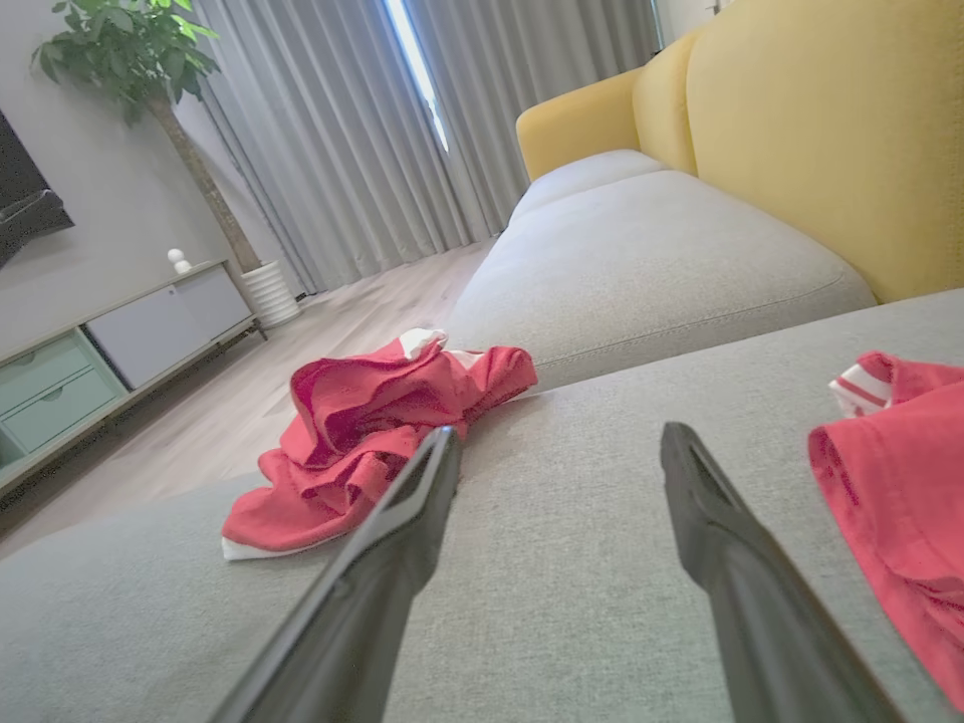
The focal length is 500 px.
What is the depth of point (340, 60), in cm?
304.6
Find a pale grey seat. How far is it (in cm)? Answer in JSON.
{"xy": [108, 629], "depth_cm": 28.3}
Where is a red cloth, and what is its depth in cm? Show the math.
Location: (377, 398)
Opposite edges: (223, 532), (447, 351)
Span in the image = √((447 − 223)² + (532 − 351)²) = 288 px
True span ≈ 17.2 cm
Distance from the camera = focal length × true span / span in the image = 500 × 17.2 / 288 = 29.9 cm
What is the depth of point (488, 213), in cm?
345.2
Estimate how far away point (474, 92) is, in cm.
311.1
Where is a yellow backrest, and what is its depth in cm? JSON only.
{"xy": [957, 132], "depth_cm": 40.0}
